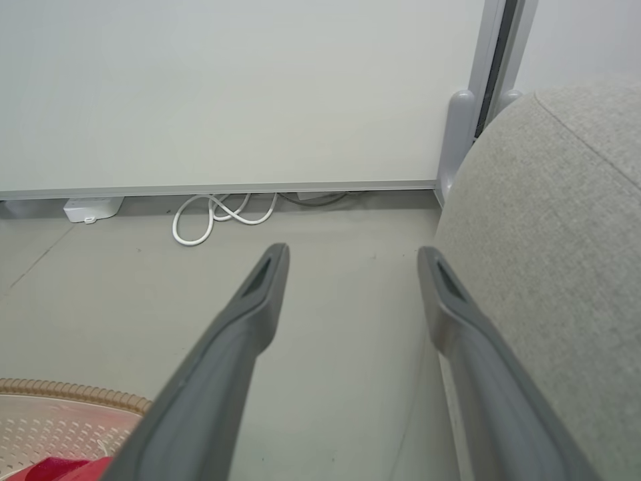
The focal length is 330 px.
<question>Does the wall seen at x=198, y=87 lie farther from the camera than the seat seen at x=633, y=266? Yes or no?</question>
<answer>Yes</answer>
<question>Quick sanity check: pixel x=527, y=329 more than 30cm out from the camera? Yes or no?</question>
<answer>No</answer>
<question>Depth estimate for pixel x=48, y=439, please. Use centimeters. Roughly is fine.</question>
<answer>32</answer>
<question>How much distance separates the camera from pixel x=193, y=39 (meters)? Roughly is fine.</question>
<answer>0.47</answer>
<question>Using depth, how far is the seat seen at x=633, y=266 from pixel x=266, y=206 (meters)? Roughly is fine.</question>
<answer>0.64</answer>
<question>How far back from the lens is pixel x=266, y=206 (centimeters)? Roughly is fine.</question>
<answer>70</answer>
